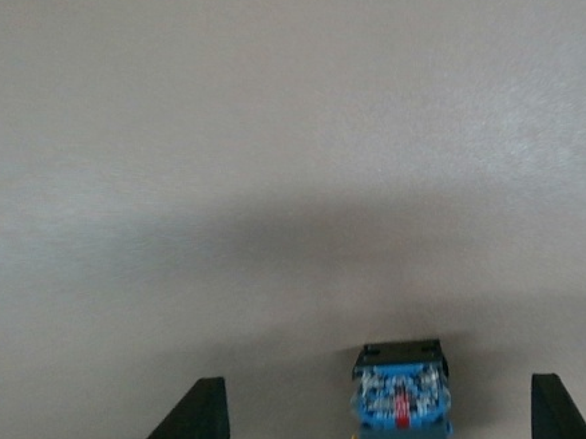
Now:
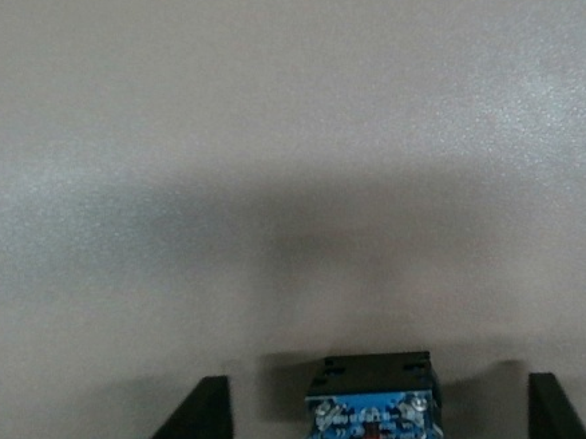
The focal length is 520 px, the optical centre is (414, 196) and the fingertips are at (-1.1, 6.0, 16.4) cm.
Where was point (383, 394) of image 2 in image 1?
[408, 365]
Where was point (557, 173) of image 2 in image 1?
[560, 189]
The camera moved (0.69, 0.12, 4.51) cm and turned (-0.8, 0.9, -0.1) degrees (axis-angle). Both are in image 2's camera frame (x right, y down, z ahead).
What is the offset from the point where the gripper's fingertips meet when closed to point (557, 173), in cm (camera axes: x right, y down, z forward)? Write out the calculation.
Match in image 1: (560, 189)
Lens distortion: small
Corrected for the turn = (560, 189) rotated by (0.8, -0.9, 0.1) degrees = (551, 182)
Parallax in y = 182 - 173 = 9 px, too small to triangulate
Estimated depth ≈ 15.0 cm
Right of the camera = (x - centre x) * depth / focal length = (557 - 414) * 15.0 / 520 = 4.1 cm
Down from the camera = (y - centre y) * depth / focal length = (173 - 196) * 15.0 / 520 = -0.7 cm
Offset = (right, down, depth) - fingertips = (4.1, -0.7, 15.0) - (-1.1, 6.0, 16.4) = (5.2, -6.7, -1.4) cm
Between the fingers? no
